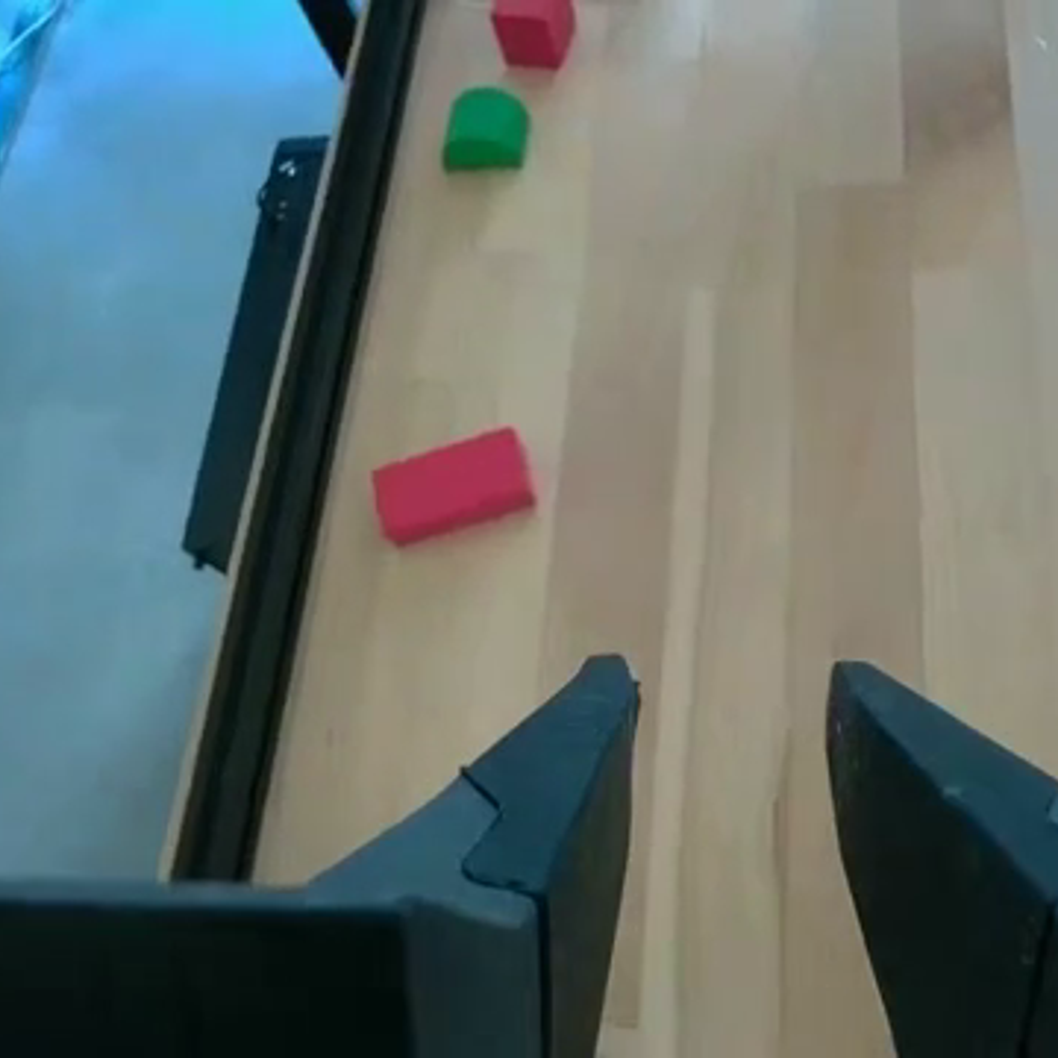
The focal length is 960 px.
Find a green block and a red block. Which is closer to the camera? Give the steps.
Green block: pixel (483, 145), depth ≈ 44.0 cm
Red block: pixel (451, 486), depth ≈ 37.8 cm
Compare the depths: 37.8 < 44.0
Answer: red block
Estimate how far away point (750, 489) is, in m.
0.37
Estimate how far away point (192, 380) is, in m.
1.48
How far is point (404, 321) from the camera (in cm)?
42.7
